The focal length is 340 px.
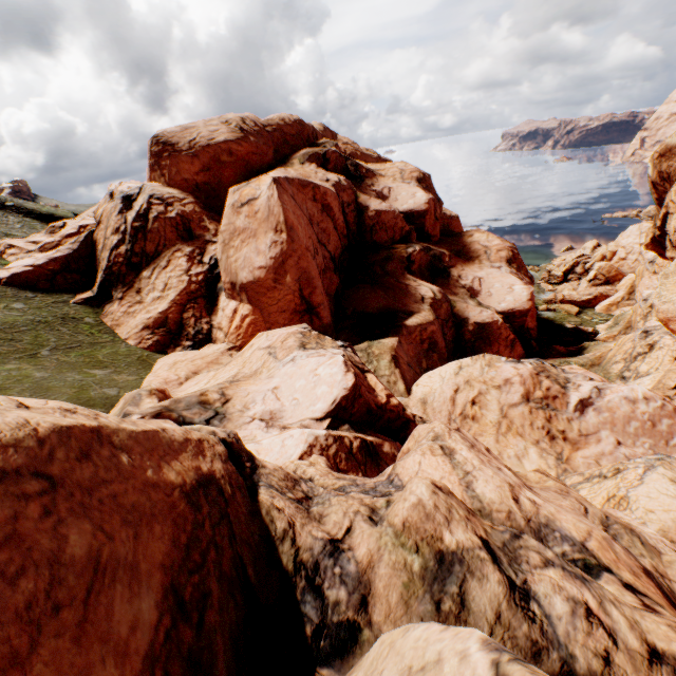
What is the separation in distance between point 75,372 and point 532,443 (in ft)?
91.1

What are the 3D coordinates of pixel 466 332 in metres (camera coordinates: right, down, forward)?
(12.01, -0.54, 31.62)

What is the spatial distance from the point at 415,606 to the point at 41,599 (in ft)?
8.19

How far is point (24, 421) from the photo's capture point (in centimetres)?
192

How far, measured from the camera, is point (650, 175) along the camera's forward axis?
128 ft

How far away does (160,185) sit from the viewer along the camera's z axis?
33.7 meters

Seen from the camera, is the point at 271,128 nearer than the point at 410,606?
No

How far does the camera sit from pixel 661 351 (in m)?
24.6

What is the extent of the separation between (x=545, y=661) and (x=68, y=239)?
4762cm

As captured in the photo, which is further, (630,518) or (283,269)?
(283,269)

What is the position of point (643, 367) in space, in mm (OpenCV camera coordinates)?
(22900, 2175, 25312)

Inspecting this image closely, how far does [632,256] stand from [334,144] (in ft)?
160

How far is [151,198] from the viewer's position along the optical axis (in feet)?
103

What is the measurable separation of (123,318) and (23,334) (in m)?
6.67

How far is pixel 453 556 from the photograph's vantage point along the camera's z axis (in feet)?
9.27

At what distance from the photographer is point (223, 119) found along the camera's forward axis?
118 ft

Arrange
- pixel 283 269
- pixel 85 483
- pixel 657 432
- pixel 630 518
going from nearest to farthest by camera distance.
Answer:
pixel 85 483 < pixel 630 518 < pixel 657 432 < pixel 283 269

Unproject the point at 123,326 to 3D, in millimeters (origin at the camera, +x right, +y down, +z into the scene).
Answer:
(-18959, -978, 29812)

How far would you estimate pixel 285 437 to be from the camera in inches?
453

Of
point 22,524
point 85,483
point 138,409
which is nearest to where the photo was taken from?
point 22,524

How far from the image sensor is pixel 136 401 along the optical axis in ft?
49.9

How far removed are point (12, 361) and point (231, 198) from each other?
19073mm

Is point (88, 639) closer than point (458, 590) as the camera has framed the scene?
Yes
